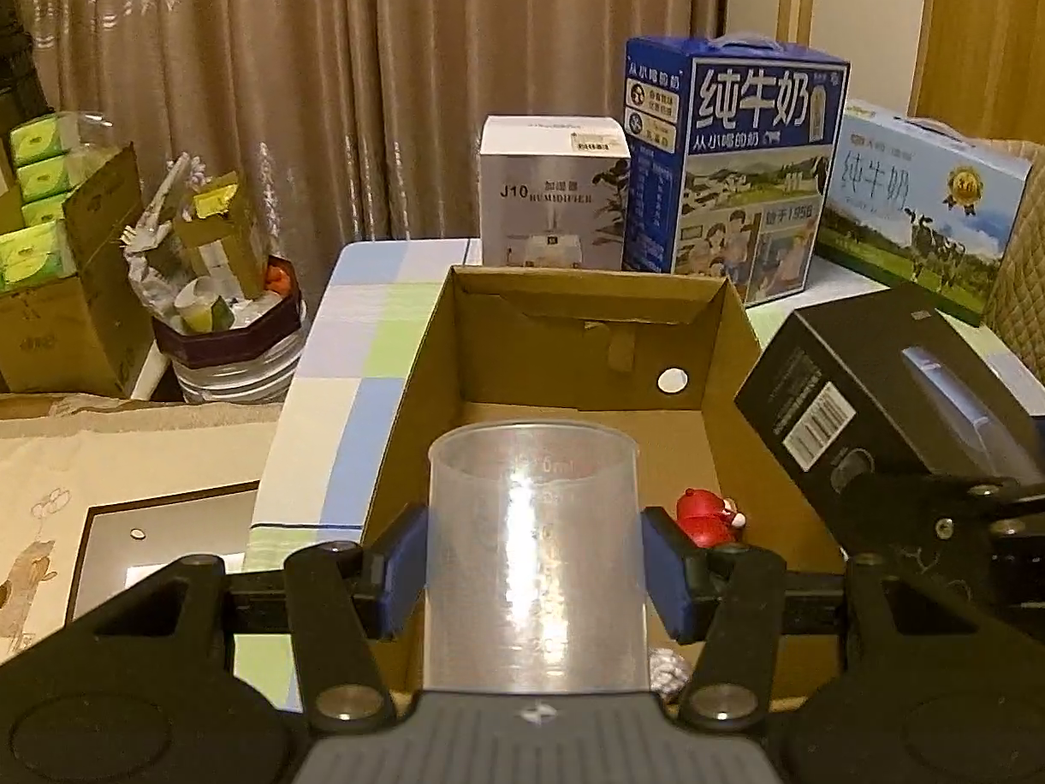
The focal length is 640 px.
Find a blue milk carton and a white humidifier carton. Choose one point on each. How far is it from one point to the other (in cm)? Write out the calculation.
Blue milk carton: at (735, 163), depth ≈ 55.2 cm
White humidifier carton: at (549, 189), depth ≈ 54.8 cm
Offset in the image plane ≈ 17.5 cm
Depth offset = 55.2 − 54.8 = 0.4 cm
Distance = √(offset in the image plane² + depth offset²) = √(17.5² + 0.4²) = 17.5 cm
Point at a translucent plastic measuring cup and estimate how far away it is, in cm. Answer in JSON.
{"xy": [536, 557], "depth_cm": 12.4}
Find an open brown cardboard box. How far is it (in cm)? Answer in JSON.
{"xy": [468, 370], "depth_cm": 51.5}
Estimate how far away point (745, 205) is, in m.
0.586
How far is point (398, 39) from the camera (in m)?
1.343
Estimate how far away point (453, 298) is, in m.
0.464
